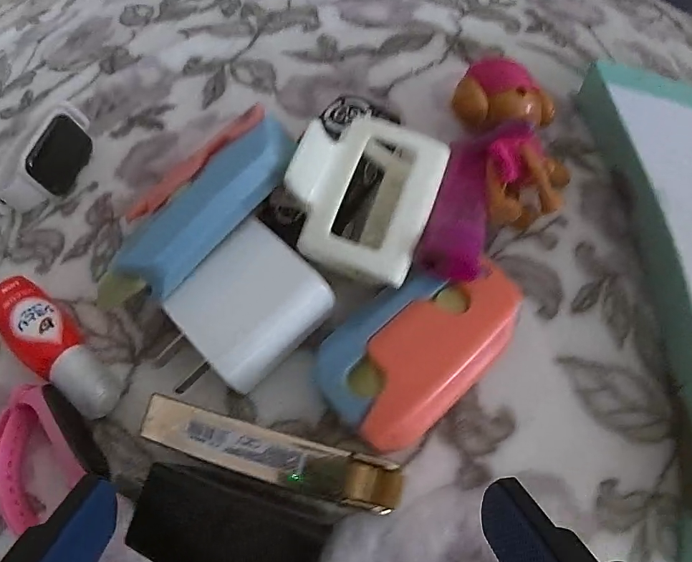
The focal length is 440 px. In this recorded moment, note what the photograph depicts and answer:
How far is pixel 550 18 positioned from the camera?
24.7 cm

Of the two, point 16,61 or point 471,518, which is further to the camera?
point 16,61

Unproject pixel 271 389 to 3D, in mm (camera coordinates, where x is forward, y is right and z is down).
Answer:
(143, -25, 36)

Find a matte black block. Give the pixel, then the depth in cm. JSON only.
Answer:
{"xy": [227, 544], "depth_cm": 8.8}

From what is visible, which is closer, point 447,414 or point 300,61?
point 447,414

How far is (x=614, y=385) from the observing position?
14.3 cm

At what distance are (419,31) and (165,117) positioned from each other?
15.1 cm

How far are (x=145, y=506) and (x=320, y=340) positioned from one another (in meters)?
0.079

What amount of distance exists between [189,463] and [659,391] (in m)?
0.180

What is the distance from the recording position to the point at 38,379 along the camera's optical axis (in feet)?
0.470

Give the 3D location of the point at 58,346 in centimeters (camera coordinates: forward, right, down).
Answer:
(13.1, -10.2, 2.0)

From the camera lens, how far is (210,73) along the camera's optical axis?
0.707ft

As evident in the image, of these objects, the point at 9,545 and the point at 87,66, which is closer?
the point at 9,545

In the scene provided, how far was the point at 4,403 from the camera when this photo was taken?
138 mm

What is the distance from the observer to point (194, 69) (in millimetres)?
218

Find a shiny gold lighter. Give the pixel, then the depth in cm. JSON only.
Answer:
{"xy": [269, 451], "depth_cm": 11.6}

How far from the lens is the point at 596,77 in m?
0.176

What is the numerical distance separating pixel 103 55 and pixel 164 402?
24.9 cm

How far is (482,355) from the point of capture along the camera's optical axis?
12.9cm
